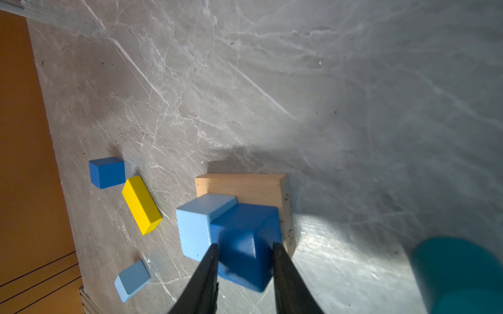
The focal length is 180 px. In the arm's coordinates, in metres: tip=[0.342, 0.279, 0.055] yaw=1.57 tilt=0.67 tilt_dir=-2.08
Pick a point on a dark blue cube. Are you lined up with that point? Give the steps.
Dark blue cube: pixel (245, 225)
Spot straight below the gripper: (243, 253)
Gap right in the picture: about 0.002 m
Gap up in the picture: about 0.016 m
Picture right, in the arm's axes = (cos(yaw), sin(yaw)) = (cos(1.57), sin(1.57)) = (0.001, 1.000)
Picture up, in the arm's axes = (-sin(yaw), cos(yaw)) = (-1.000, 0.001)
Move = gap right * picture right + gap up * picture up = 0.002 * (0.001, 1.000) + 0.016 * (-1.000, 0.001) = (-0.016, 0.002) m
Goal = tip + move = (0.342, 0.279) + (-0.016, 0.002) = (0.326, 0.281) m
Distance to move = sqrt((-0.016)^2 + 0.002^2) = 0.016 m
Lined up (within 0.02 m)? 0.016 < 0.02, so yes
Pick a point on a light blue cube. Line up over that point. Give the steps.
Light blue cube: pixel (196, 231)
Spot straight below the gripper: (243, 253)
Gap right in the picture: about -0.030 m
Gap up in the picture: about 0.005 m
Picture right, in the arm's axes = (cos(yaw), sin(yaw)) = (cos(1.57), sin(1.57)) = (0.001, 1.000)
Picture up, in the arm's axes = (-sin(yaw), cos(yaw)) = (-1.000, 0.001)
Move = gap right * picture right + gap up * picture up = -0.030 * (0.001, 1.000) + 0.005 * (-1.000, 0.001) = (-0.005, -0.030) m
Goal = tip + move = (0.342, 0.279) + (-0.005, -0.030) = (0.337, 0.249) m
Distance to move = sqrt((-0.005)^2 + (-0.030)^2) = 0.030 m
Lined up already (within 0.02 m)? 0.030 >= 0.02, so no
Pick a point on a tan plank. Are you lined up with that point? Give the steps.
Tan plank: pixel (245, 187)
Spot straight below the gripper: (243, 253)
Gap right in the picture: about -0.015 m
Gap up in the picture: about 0.025 m
Picture right, in the arm's axes = (cos(yaw), sin(yaw)) = (cos(1.57), sin(1.57)) = (0.001, 1.000)
Picture up, in the arm's axes = (-sin(yaw), cos(yaw)) = (-1.000, 0.001)
Move = gap right * picture right + gap up * picture up = -0.015 * (0.001, 1.000) + 0.025 * (-1.000, 0.001) = (-0.025, -0.015) m
Goal = tip + move = (0.342, 0.279) + (-0.025, -0.015) = (0.317, 0.264) m
Distance to move = sqrt((-0.025)^2 + (-0.015)^2) = 0.029 m
Lined up (within 0.02 m)? 0.029 >= 0.02, so no
